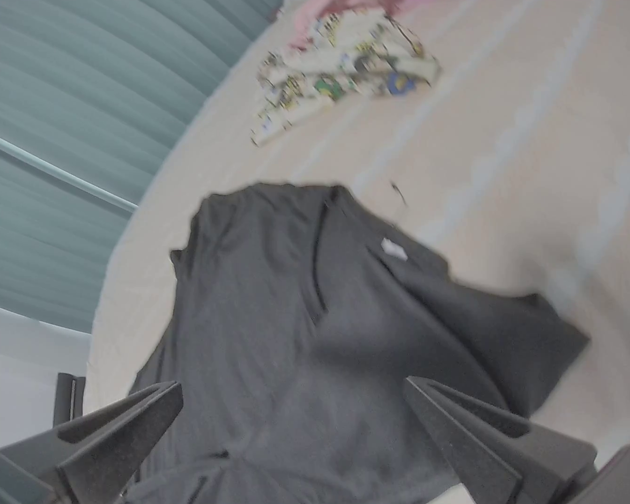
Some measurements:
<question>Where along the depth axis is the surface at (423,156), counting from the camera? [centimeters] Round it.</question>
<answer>Approximately 17 cm</answer>
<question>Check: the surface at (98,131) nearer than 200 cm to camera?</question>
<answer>Yes</answer>
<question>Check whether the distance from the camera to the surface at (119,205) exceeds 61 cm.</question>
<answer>Yes</answer>
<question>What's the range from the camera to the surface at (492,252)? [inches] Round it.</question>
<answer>Approximately 5 in</answer>
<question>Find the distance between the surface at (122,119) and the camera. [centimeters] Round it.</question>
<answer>Approximately 101 cm</answer>
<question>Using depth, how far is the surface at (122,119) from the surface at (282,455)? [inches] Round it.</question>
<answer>Approximately 64 in</answer>
